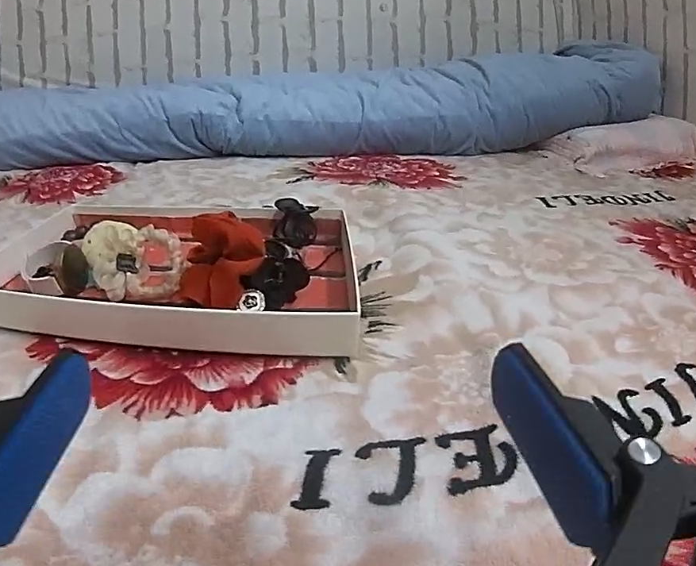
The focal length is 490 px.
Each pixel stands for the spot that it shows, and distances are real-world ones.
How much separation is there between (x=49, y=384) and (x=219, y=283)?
0.270 metres

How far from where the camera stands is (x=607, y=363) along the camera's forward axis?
0.313 m

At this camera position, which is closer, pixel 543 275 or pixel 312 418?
pixel 312 418

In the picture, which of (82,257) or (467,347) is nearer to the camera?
(467,347)

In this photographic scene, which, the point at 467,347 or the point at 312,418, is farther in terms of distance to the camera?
the point at 467,347

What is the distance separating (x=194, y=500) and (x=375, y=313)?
220 mm

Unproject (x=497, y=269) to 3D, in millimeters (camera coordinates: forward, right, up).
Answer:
(461, 145, 10)

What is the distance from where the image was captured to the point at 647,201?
2.222ft

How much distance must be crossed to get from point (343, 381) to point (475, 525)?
0.139m

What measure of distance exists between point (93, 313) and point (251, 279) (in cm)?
12.3

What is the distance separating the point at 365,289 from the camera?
436 millimetres

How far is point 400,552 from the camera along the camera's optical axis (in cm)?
19.0

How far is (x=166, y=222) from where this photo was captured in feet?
1.735

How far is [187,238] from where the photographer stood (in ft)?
1.734

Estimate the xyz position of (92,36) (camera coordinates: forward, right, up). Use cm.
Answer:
(111.9, -72.1, 68.6)

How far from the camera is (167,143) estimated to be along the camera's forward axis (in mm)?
881

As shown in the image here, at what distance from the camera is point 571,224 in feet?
1.905

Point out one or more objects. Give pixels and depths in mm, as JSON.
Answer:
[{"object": "red scrunchie", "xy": [225, 257], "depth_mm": 354}, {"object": "pink pillow", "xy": [636, 144], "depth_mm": 874}, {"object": "shallow white tray", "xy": [160, 323], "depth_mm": 318}, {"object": "cream ball-shaped ornament", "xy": [109, 244], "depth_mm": 406}]
